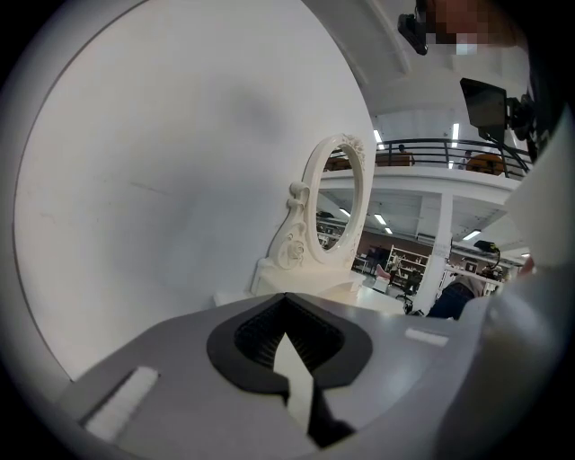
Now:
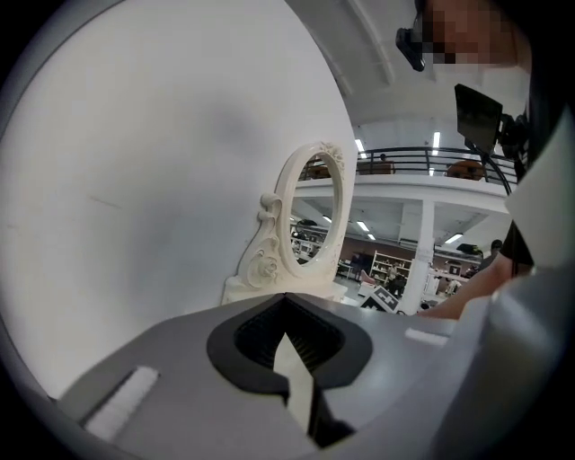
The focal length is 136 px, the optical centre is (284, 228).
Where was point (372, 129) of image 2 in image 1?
[390, 120]
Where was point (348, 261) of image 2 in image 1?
[363, 255]
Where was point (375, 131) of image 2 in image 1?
[393, 122]
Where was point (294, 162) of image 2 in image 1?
[320, 152]
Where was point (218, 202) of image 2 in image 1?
[253, 189]
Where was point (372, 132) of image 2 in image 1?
[390, 123]
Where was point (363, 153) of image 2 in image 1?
[381, 144]
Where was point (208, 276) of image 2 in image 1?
[242, 257]
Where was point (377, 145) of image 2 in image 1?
[395, 136]
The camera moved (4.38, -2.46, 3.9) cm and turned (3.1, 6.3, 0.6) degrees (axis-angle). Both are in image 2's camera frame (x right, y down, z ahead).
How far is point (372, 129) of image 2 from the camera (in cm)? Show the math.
Same point in image 1: (390, 120)
Lens distortion: too large to triangulate
Depth ≈ 345.1 cm
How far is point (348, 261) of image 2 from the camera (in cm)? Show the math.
Same point in image 1: (363, 255)
Lens distortion: too large to triangulate
Depth ≈ 574.7 cm
